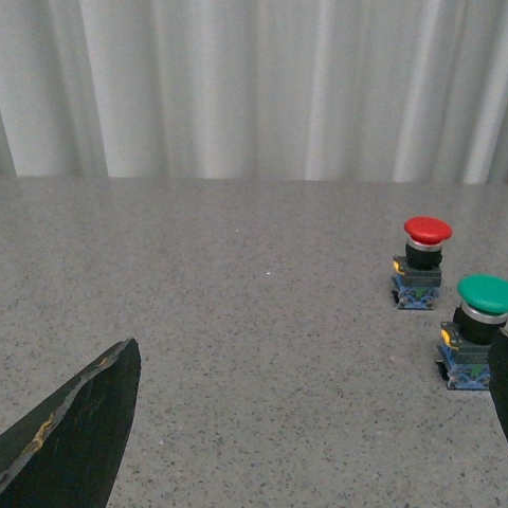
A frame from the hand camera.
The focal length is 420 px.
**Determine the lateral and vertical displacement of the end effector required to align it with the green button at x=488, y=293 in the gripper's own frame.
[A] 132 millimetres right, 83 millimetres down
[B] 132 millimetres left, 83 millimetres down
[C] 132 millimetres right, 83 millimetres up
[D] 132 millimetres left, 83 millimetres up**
A

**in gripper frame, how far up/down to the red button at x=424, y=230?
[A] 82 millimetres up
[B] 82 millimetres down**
B

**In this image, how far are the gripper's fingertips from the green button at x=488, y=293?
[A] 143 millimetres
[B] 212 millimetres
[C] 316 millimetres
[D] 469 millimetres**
B

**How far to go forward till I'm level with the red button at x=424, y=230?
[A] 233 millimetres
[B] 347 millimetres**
A

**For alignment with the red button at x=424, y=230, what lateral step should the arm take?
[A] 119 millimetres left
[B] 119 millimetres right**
B

